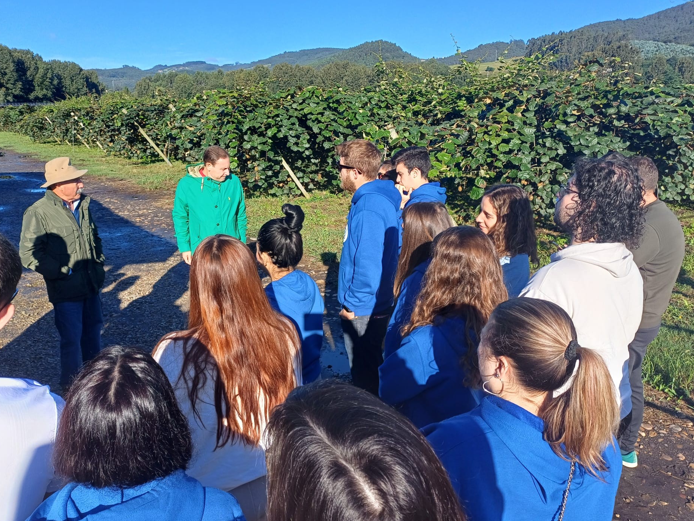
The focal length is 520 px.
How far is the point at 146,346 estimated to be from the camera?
492 centimetres

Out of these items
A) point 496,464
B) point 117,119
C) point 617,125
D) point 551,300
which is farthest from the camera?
point 117,119

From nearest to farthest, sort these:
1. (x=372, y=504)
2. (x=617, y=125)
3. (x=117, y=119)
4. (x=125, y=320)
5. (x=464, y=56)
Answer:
(x=372, y=504) → (x=125, y=320) → (x=617, y=125) → (x=464, y=56) → (x=117, y=119)

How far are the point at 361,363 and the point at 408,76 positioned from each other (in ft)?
29.6

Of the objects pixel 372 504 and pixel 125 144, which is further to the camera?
pixel 125 144

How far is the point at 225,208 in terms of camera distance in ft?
15.4

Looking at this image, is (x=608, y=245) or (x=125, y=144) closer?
(x=608, y=245)

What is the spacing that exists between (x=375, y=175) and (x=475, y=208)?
4.52 m

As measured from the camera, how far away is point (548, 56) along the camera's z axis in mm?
7780

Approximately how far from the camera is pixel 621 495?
3066 mm

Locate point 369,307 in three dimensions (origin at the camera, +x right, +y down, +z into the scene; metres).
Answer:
(0.15, 0.31, 3.45)

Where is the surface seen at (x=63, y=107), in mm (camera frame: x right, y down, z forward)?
(-14585, -7839, 26485)

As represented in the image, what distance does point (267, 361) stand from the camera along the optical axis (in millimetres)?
1960

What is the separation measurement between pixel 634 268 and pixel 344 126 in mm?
8499

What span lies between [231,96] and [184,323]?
22.6 ft

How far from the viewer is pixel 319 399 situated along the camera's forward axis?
107cm

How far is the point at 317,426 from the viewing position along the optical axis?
1.00 metres

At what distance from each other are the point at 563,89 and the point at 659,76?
10.1 ft

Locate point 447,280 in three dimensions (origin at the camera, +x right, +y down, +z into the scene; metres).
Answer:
(0.42, 0.09, 2.18)

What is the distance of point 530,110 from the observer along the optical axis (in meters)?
7.02

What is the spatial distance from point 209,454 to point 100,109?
78.2 feet

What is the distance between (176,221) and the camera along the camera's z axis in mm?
4784

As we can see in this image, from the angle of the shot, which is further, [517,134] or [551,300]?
[517,134]
